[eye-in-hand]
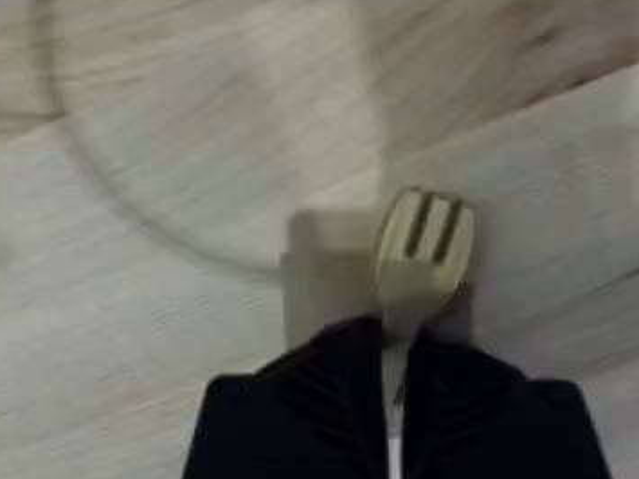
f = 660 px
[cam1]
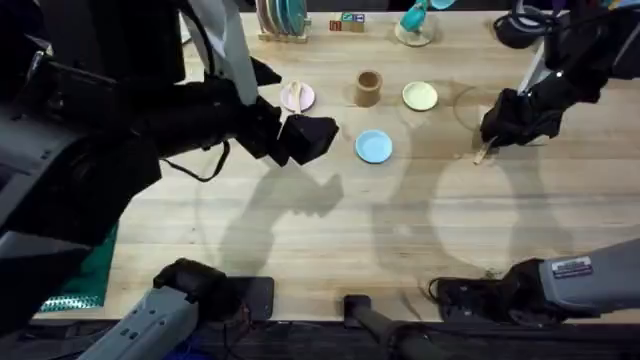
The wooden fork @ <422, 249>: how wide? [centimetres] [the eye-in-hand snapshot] Around 2.8 centimetres
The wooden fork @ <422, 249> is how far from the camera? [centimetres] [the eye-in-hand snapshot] Around 18.8 centimetres
